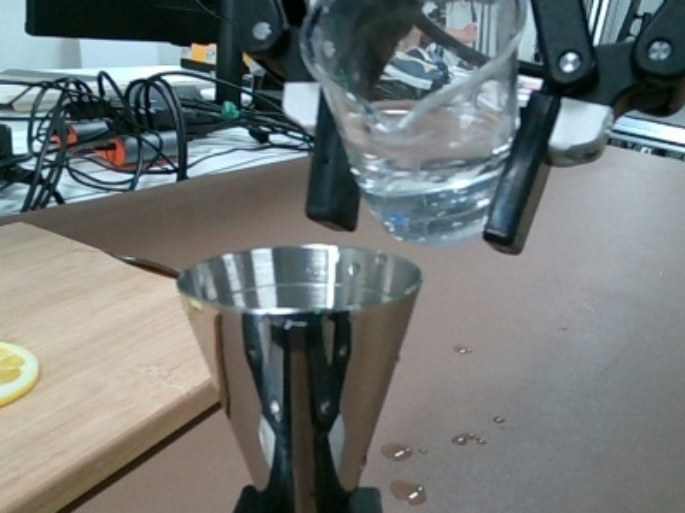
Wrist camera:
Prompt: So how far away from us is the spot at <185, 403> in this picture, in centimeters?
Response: 30.6 centimeters, roughly.

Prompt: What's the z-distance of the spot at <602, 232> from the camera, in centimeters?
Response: 71.1 centimeters from the camera.

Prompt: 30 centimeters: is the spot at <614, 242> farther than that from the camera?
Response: yes

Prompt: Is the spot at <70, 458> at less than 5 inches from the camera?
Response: no

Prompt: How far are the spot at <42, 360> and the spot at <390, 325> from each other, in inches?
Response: Straight line: 10.1 inches.

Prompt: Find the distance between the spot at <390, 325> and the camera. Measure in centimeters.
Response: Around 11.2 centimeters.

